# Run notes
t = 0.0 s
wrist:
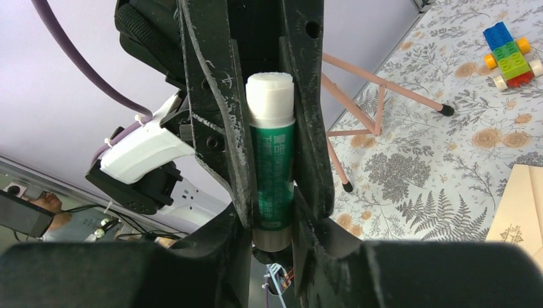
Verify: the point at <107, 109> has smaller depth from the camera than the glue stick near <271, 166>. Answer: no
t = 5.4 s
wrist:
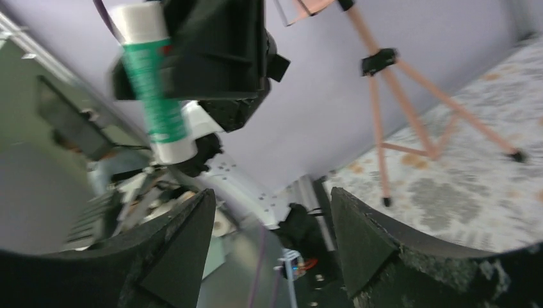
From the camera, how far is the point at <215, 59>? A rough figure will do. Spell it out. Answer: fifteen centimetres
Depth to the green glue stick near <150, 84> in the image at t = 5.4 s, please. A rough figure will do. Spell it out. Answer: thirteen centimetres
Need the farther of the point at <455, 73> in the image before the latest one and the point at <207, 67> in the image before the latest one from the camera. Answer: the point at <455, 73> in the image before the latest one
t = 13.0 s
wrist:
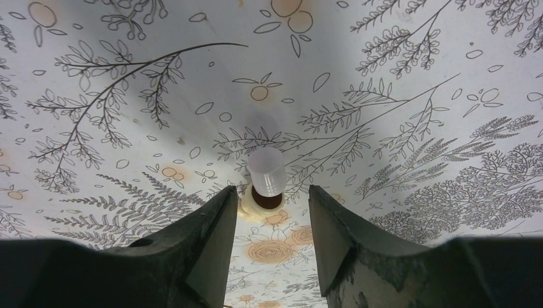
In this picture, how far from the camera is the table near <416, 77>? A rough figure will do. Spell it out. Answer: thirteen centimetres
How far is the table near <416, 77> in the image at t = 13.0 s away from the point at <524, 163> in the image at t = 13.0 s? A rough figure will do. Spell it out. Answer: eleven centimetres
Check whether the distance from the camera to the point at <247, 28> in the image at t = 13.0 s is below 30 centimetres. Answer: yes
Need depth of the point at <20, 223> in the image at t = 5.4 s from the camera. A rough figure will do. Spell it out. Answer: one hundred seventy-eight centimetres
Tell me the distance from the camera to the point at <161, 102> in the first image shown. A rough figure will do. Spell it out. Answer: seventy-two centimetres
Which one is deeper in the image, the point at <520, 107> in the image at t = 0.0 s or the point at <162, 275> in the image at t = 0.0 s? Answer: the point at <520, 107> in the image at t = 0.0 s
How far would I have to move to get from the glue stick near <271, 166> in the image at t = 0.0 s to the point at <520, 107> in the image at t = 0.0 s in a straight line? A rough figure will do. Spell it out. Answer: fifty-four centimetres
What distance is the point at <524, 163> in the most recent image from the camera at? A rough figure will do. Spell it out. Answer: eighteen centimetres
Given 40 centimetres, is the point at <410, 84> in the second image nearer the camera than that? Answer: no
